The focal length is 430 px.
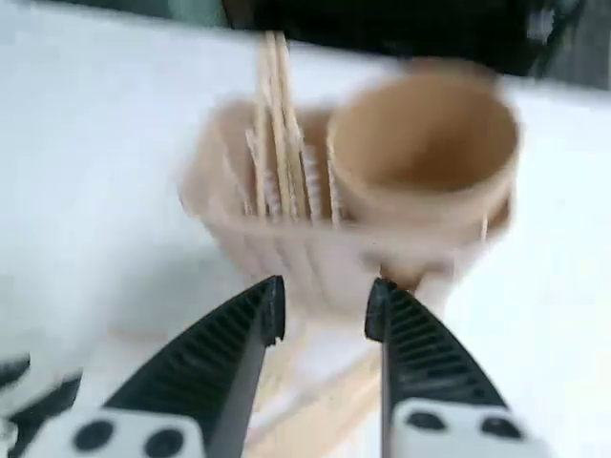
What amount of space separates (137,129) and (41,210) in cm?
11.9

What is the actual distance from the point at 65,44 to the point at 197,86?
0.637 feet

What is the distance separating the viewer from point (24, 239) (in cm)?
39.6

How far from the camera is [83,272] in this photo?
371 mm

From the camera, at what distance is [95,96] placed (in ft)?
1.558

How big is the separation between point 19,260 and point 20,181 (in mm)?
91

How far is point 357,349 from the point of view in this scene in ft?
1.024

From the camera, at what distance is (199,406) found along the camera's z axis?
0.267 feet

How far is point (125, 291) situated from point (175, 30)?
318 mm

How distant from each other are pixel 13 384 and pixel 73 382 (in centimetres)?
5.1

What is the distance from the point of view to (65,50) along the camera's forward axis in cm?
51.9

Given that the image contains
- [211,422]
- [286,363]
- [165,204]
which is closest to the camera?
[211,422]

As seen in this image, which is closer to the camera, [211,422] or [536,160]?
[211,422]

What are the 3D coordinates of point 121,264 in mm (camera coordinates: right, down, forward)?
(-152, 36, 370)

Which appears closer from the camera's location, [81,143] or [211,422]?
[211,422]

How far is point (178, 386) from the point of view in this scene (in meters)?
0.086

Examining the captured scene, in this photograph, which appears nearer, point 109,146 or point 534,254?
point 534,254

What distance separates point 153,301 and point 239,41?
11.83 inches

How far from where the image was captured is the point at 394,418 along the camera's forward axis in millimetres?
77

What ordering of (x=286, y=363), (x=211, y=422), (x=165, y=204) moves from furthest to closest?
(x=165, y=204) → (x=286, y=363) → (x=211, y=422)

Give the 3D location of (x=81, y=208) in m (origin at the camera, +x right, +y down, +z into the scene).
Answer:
(-0.202, -0.013, 0.404)

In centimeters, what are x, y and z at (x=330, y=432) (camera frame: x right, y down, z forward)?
(2.1, 14.1, 29.1)

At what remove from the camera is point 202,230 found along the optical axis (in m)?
0.377
